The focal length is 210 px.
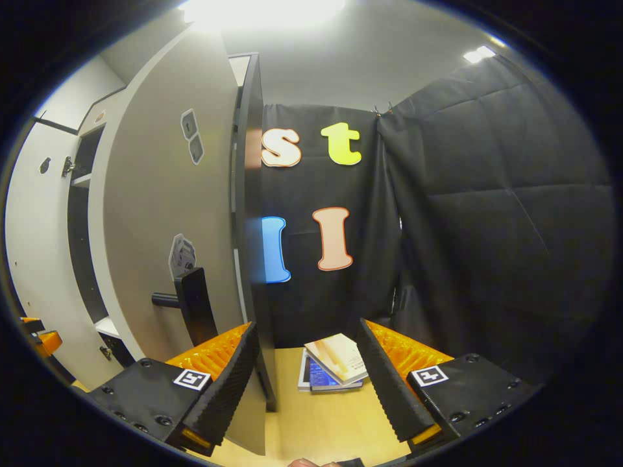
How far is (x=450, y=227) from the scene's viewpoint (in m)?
0.596

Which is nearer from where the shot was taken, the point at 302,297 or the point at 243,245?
the point at 243,245

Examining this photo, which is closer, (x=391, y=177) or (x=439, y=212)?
(x=439, y=212)

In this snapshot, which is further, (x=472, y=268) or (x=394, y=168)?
(x=394, y=168)

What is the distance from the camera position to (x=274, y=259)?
766 mm

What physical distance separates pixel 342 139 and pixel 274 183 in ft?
1.404

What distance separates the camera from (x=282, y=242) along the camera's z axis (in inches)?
31.87

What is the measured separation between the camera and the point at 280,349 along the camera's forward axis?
0.742m

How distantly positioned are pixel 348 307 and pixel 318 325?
0.165 metres

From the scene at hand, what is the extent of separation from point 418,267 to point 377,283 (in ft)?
0.715

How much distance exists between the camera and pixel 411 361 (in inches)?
3.07

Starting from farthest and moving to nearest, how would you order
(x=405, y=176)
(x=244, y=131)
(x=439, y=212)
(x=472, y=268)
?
(x=405, y=176), (x=439, y=212), (x=472, y=268), (x=244, y=131)

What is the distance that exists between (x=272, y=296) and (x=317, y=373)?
0.387 m

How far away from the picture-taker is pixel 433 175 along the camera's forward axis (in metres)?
0.639

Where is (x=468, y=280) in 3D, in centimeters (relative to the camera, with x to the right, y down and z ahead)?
(51.9, 17.1, 52.4)

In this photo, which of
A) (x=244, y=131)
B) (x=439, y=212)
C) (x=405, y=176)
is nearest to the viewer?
(x=244, y=131)

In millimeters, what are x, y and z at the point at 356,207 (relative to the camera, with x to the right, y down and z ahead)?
(203, -131, 911)

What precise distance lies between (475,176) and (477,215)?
13.8cm

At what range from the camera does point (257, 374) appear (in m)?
0.319

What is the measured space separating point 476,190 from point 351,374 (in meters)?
0.730

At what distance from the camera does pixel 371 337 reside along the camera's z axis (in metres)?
0.112

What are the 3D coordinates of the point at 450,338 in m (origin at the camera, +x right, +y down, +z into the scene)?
(0.532, 0.442, 0.555)

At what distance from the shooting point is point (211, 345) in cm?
9.7
